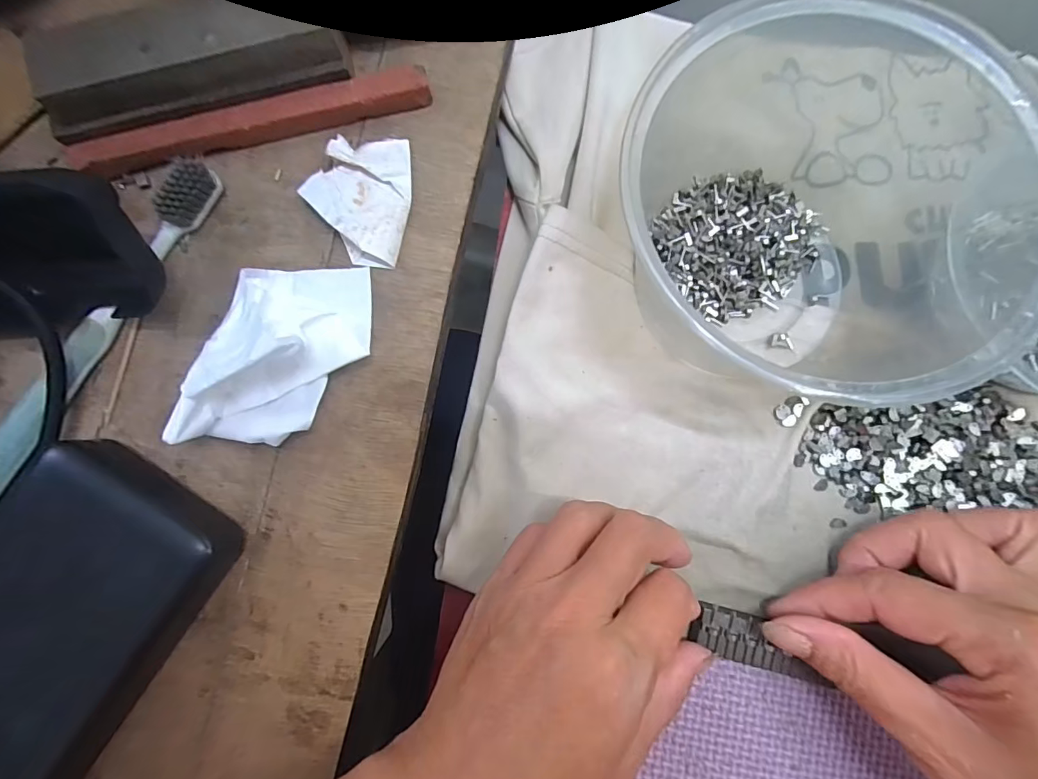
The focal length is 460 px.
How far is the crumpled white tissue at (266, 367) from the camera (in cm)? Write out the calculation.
Opposite edges: (162, 440), (368, 268)
Real span ≈ 9.9 cm
Apparent span = √((368 - 162)² + (440 - 268)²) = 268 px
Distance = focal length · real span / apparent span = 460 · 9.9 / 268 = 17.0 cm
